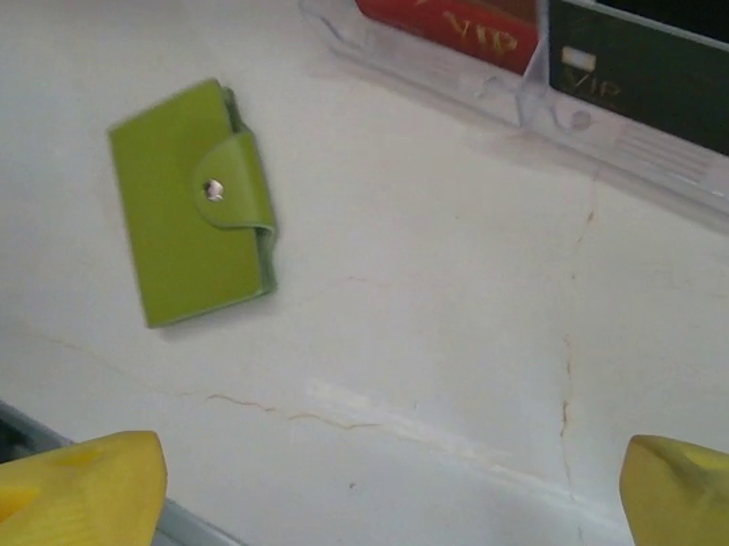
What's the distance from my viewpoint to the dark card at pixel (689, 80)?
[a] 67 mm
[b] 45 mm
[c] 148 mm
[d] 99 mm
c
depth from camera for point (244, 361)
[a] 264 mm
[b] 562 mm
a
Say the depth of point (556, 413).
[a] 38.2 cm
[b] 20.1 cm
b
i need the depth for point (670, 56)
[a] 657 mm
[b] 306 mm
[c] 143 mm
c
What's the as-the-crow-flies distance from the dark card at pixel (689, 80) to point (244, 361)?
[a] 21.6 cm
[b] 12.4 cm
a
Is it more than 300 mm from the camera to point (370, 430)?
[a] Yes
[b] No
b
